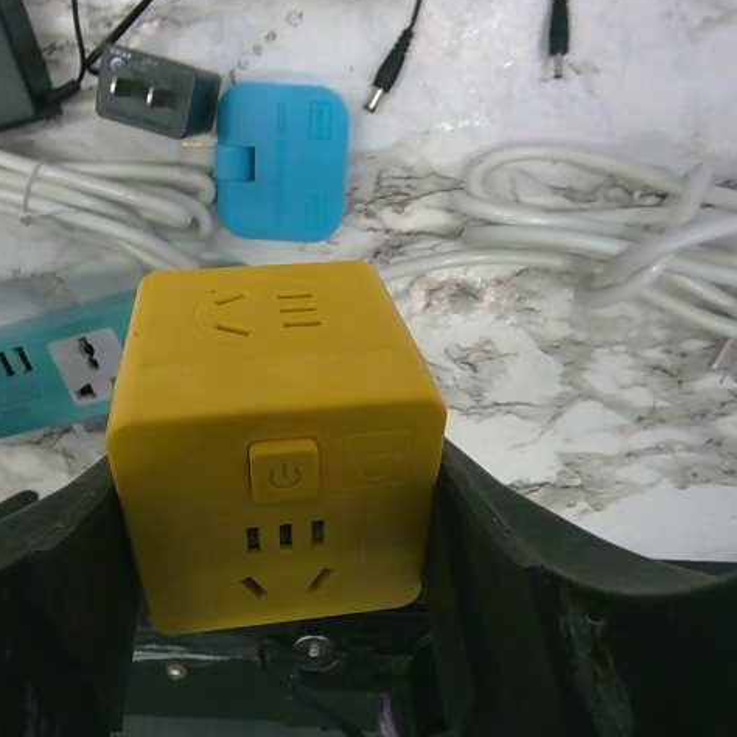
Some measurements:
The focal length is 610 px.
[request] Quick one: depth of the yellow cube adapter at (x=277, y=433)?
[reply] ~10.4 centimeters
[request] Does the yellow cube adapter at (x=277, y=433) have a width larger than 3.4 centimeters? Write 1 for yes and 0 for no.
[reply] 1
